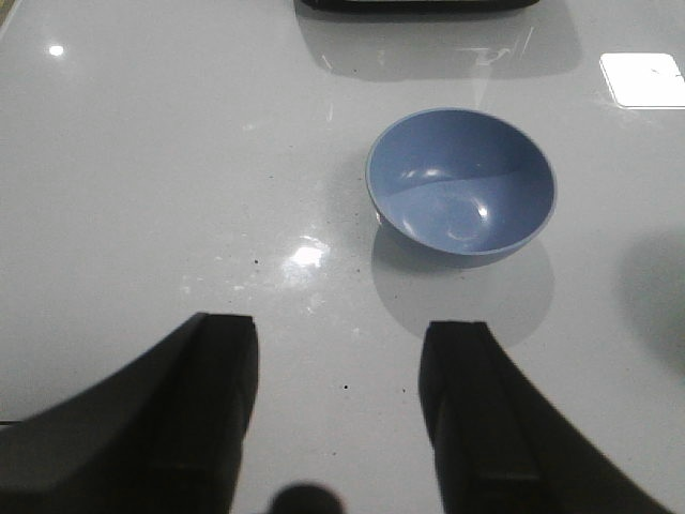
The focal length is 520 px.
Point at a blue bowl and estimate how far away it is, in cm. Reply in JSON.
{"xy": [457, 179], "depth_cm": 43.2}
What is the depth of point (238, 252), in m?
0.400
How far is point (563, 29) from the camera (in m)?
0.554
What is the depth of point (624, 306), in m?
0.377
